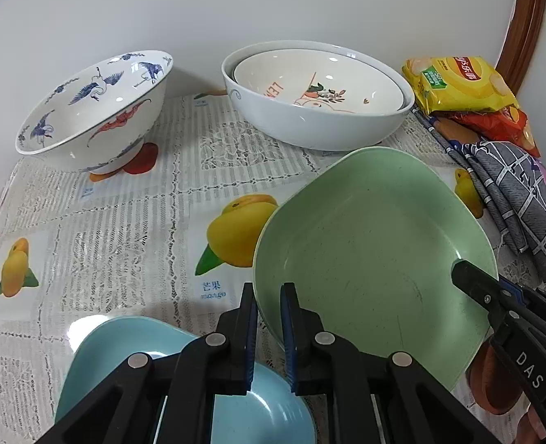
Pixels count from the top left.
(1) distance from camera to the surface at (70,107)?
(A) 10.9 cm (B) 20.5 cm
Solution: (B)
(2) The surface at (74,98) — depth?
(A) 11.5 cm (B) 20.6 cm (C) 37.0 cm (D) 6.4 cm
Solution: (B)
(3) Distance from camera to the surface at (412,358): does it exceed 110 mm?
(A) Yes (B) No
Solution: (B)
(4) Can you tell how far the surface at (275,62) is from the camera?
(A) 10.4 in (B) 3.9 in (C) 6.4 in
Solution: (A)
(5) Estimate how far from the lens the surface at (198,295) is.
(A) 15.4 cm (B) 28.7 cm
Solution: (A)
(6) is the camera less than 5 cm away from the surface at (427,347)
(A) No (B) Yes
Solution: (A)
